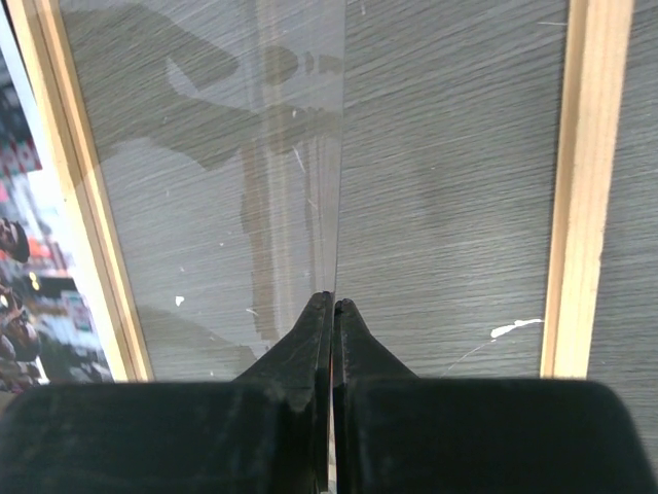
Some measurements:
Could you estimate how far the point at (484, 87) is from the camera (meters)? Close to 0.202 meters.
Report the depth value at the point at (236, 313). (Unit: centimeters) Its depth is about 31.5 centimeters.
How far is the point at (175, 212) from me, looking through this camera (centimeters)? Close to 30.7 centimeters.
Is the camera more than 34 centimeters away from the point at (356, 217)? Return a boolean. false
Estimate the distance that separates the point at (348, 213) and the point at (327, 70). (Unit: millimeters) They're about 76 millimeters apart.
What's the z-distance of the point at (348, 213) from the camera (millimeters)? Roughly 253 millimeters.
